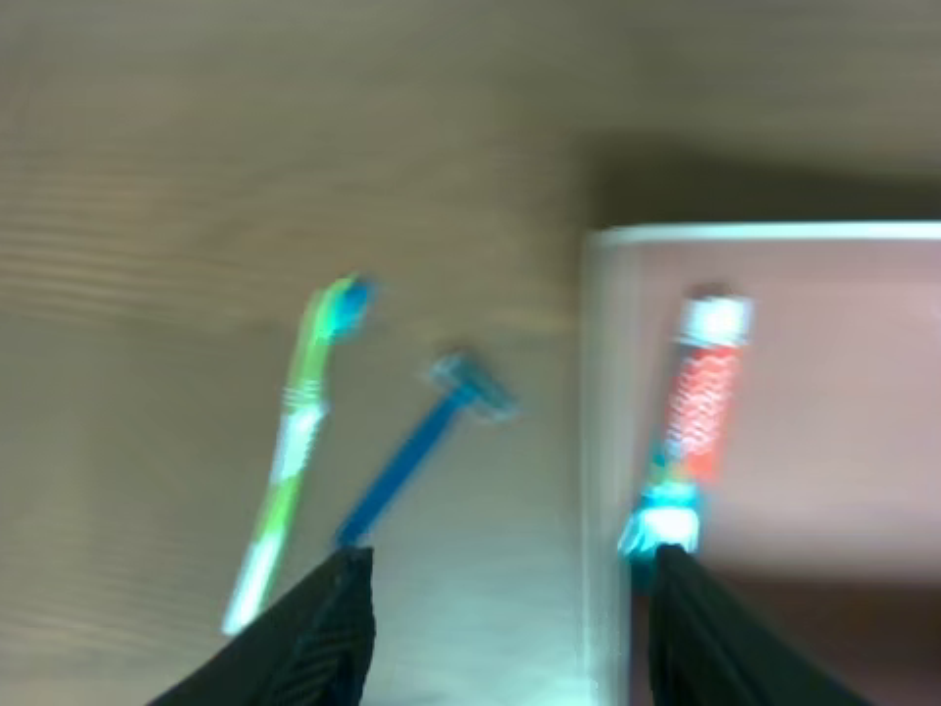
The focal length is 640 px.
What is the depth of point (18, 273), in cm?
36.1
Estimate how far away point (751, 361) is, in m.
0.320
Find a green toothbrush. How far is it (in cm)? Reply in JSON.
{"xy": [338, 306], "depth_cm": 34.3}
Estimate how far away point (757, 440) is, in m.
0.316
